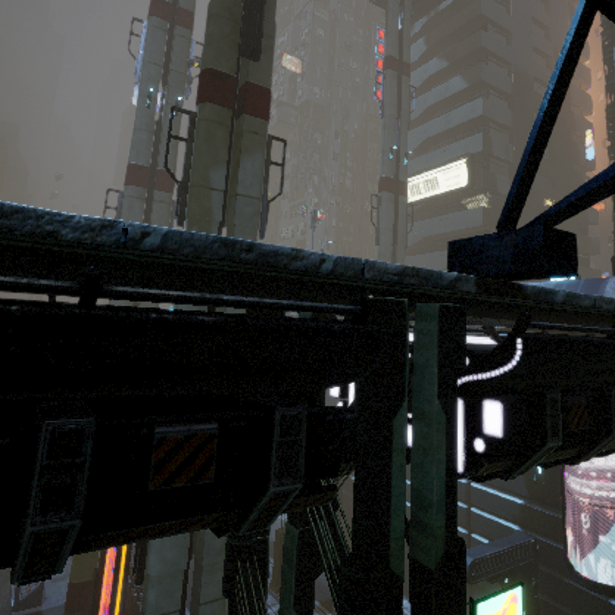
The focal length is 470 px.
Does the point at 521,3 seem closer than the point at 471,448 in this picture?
No

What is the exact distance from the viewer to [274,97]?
6889 cm

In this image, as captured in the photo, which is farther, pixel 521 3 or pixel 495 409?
pixel 521 3

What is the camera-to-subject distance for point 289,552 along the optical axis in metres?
7.02

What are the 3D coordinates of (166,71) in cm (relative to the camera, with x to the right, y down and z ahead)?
(-710, -1211, 2325)

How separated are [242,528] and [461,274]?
2.37 metres

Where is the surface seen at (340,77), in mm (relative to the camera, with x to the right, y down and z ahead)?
(4560, -31847, 60798)

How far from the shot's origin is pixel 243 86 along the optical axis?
1413cm

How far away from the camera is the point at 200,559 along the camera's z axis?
13.5 meters

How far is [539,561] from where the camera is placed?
17233 mm

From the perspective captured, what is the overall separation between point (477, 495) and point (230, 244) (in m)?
20.3

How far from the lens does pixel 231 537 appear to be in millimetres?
6536

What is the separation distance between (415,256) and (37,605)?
31765 mm

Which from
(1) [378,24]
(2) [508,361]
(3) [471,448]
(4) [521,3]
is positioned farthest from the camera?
(1) [378,24]

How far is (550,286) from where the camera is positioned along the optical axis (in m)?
17.8

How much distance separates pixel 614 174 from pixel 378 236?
93.5 feet

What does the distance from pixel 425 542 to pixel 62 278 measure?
4389mm

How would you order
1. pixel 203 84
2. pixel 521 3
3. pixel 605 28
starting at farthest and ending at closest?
pixel 521 3 > pixel 605 28 > pixel 203 84

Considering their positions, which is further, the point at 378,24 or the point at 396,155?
the point at 378,24

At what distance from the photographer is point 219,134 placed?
44.5ft

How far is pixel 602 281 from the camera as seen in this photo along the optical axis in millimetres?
16087

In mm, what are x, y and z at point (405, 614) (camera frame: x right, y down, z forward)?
(4339, 12898, 21895)

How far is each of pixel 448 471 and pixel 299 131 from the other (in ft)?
206
